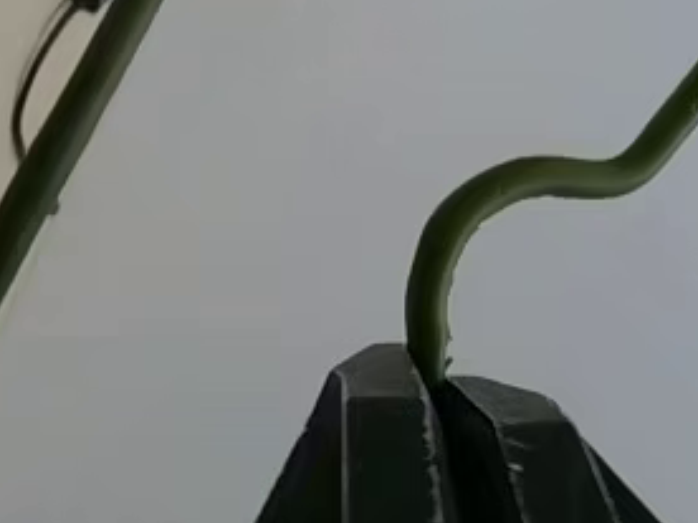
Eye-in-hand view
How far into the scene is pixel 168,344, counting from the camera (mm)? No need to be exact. approximately 694 millimeters
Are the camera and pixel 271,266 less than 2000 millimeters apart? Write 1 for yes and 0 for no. 1
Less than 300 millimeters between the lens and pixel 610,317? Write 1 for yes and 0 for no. 0
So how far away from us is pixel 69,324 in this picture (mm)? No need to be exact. approximately 689 millimeters
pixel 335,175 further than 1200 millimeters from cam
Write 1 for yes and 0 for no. 0
